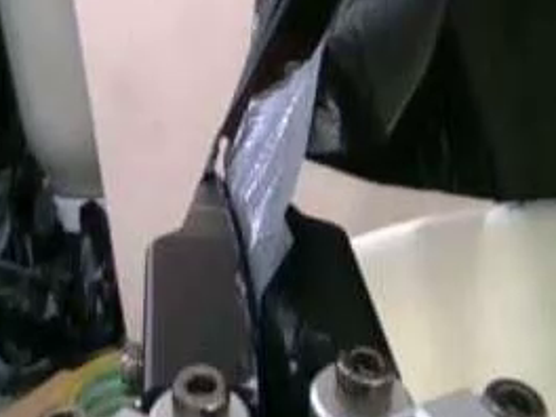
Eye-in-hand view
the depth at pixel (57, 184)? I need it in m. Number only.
1.148
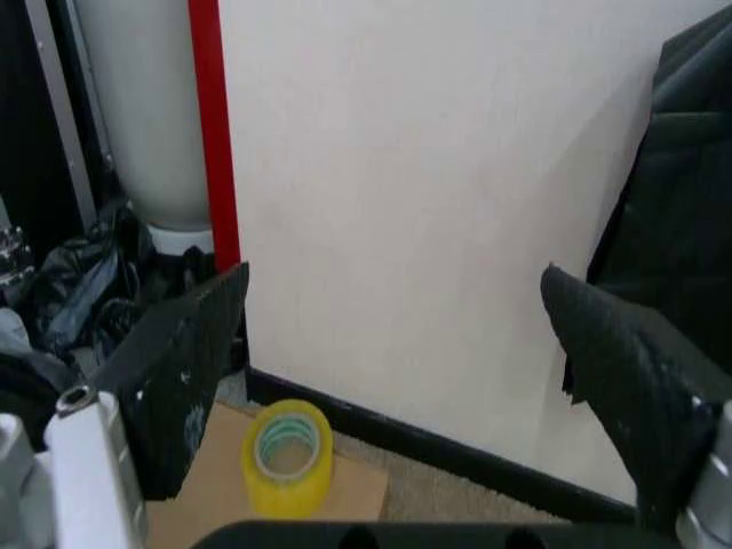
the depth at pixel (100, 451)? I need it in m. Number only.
0.062
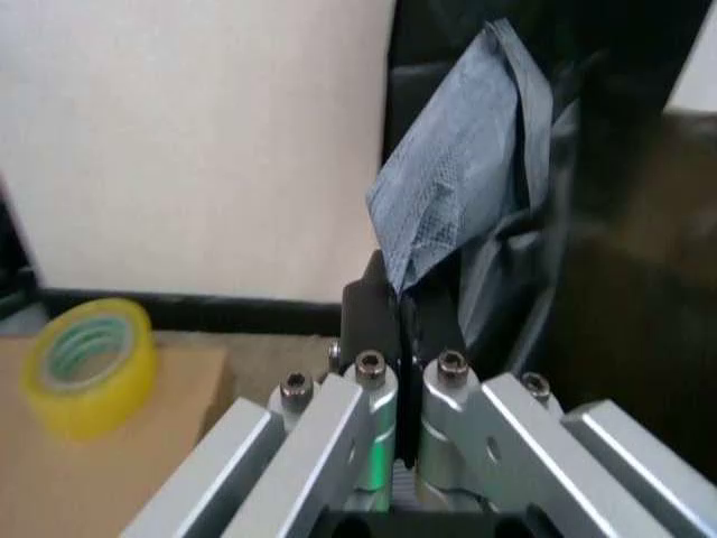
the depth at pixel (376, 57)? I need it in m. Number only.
0.395
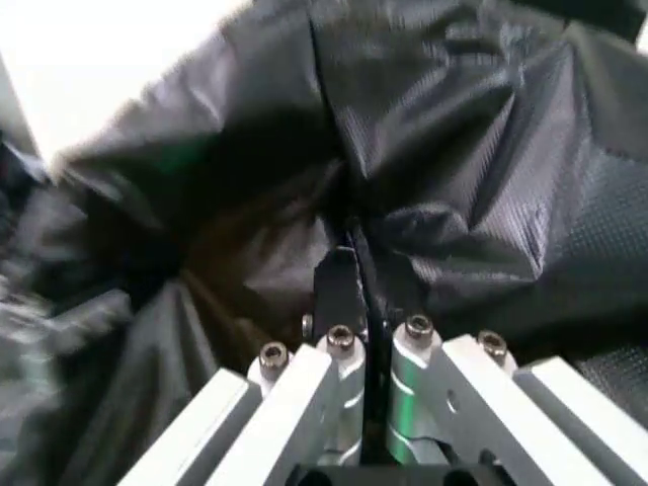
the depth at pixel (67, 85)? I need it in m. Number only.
0.478
